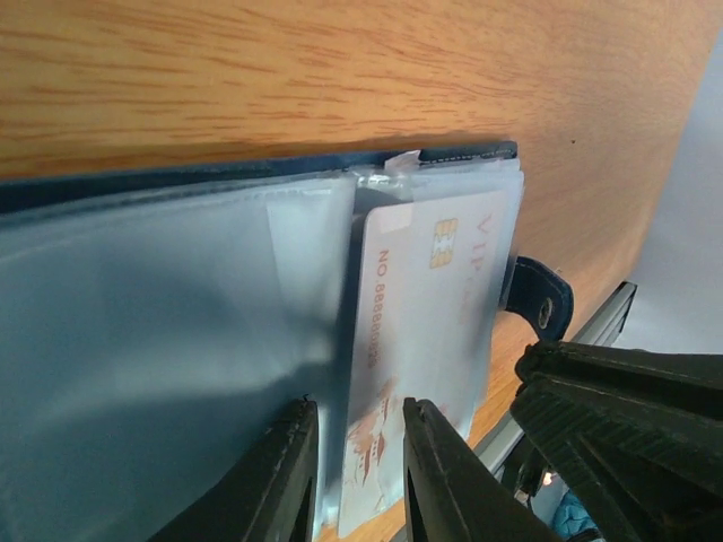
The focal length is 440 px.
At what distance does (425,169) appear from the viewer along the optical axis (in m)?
0.095

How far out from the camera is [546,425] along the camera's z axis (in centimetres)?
11.5

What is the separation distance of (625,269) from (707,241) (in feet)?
0.461

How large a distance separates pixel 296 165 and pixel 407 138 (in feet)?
0.116

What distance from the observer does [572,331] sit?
344mm

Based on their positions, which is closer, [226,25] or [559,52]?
[226,25]

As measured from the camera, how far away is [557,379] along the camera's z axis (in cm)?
11.5

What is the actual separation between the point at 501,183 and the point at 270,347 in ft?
0.243

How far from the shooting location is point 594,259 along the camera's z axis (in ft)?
1.053

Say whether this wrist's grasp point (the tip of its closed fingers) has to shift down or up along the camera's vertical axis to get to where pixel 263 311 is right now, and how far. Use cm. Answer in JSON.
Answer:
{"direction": "up", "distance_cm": 2.7}

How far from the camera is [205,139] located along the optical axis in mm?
64

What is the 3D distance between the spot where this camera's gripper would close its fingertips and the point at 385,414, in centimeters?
1.3

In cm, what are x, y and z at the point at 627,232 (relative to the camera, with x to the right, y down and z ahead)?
(24.4, -3.2, 39.8)

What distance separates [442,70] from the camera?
0.339 ft

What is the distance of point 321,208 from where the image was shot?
0.252ft

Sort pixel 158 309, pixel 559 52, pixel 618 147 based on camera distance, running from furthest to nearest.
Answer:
1. pixel 618 147
2. pixel 559 52
3. pixel 158 309

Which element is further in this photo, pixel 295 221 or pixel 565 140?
pixel 565 140

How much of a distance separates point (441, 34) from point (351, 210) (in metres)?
0.049

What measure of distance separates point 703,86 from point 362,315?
0.564 meters

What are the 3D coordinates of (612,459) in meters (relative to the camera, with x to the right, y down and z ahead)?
(0.068, 0.051, 0.117)

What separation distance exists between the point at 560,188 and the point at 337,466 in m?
0.164

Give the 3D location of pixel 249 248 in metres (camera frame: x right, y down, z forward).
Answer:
(-0.017, -0.003, 0.068)

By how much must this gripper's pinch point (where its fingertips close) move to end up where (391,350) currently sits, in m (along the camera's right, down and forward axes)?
(0.007, -0.015, 0.003)

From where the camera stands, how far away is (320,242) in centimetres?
7.9

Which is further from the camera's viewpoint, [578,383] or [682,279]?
[682,279]

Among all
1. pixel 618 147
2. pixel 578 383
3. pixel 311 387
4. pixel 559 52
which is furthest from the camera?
pixel 618 147

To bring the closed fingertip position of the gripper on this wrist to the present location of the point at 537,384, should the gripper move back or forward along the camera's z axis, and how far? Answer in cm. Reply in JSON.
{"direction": "forward", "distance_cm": 1.9}
